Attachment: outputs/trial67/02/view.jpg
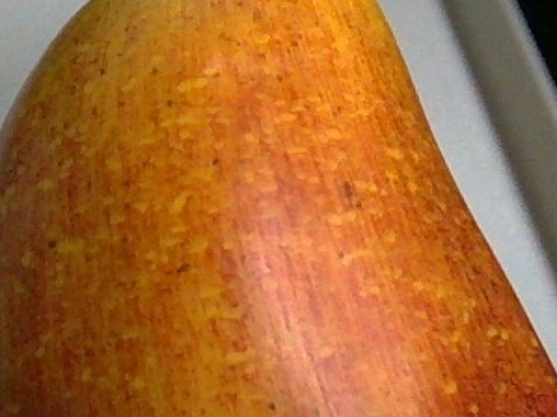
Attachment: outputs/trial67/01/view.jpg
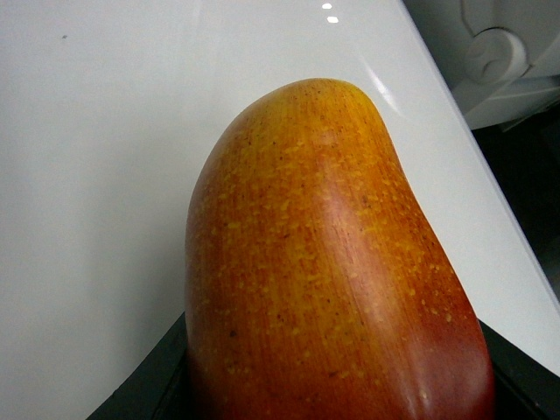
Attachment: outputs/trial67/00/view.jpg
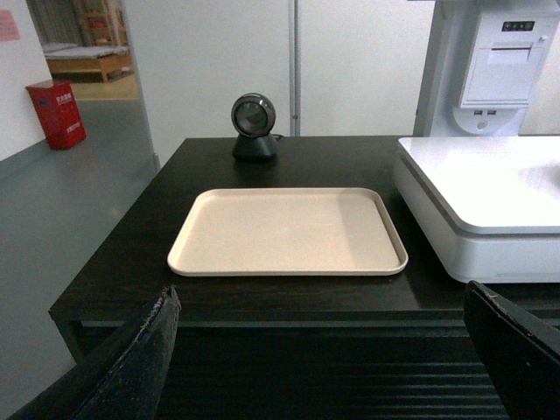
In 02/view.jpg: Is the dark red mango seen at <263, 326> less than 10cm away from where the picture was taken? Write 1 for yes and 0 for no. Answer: 1
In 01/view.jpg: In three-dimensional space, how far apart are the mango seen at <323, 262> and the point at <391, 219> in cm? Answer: 1.6cm
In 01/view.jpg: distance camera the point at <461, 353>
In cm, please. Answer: 6.4cm
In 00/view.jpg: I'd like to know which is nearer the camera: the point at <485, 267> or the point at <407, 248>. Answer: the point at <485, 267>
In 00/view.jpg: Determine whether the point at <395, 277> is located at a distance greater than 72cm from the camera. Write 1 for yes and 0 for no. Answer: 0
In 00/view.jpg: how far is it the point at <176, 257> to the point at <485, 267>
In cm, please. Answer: 36.7cm
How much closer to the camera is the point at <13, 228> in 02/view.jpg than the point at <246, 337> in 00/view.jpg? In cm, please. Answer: 33.0cm
